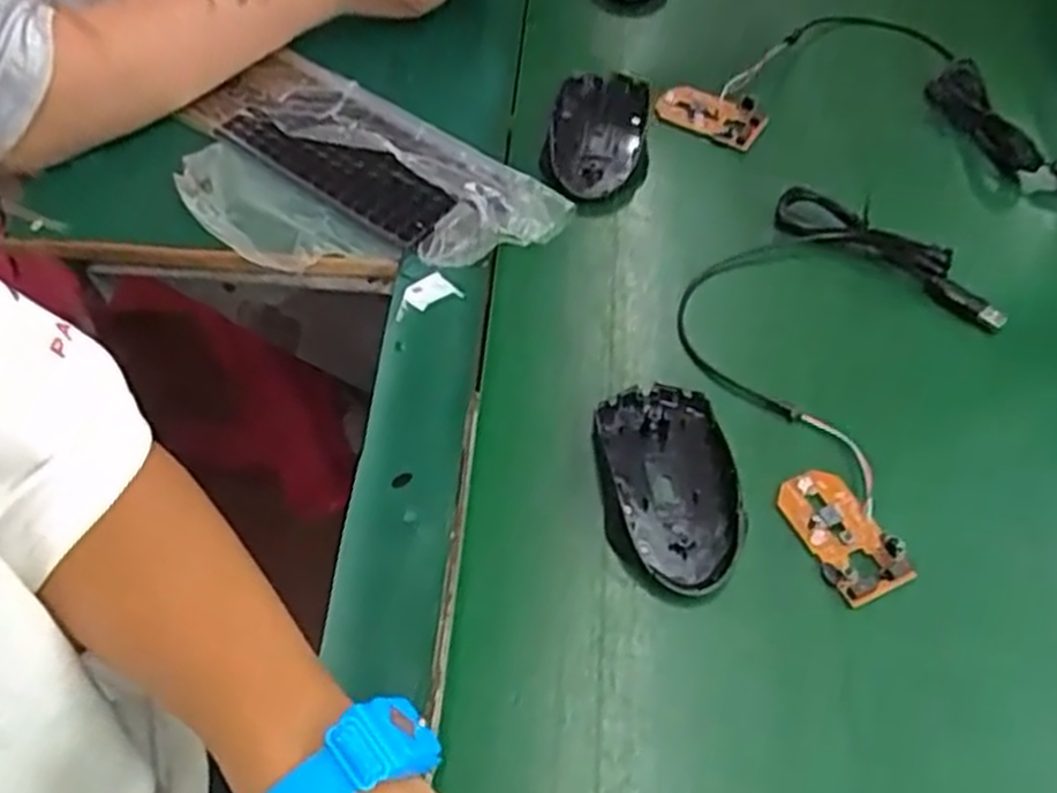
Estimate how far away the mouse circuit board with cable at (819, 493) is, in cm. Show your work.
Edge pixels: (681, 293), (915, 573)
Real size ≈ 19.3 cm
Size in pixels = √((915 − 681)² + (573 − 293)²) = 365 px
Focal length ≈ 910 px
Depth = focal length × real size / size in pixels = 910 × 19.3 / 365 = 48.1 cm
